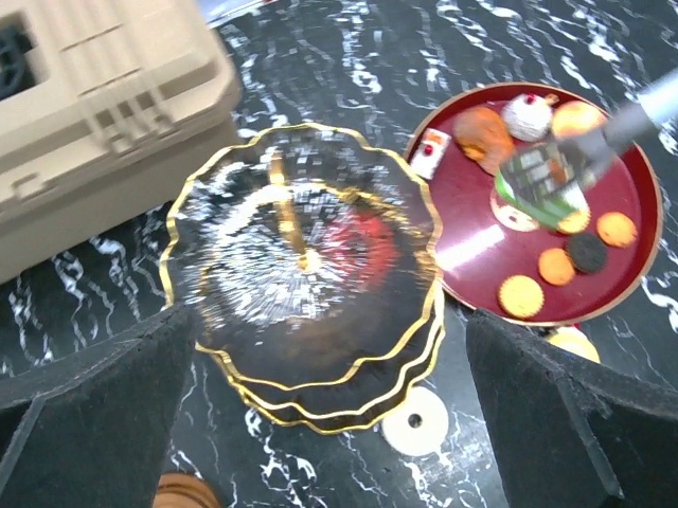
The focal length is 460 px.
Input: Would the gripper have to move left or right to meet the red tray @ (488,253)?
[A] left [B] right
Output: B
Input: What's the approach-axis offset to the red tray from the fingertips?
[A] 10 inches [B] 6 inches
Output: A
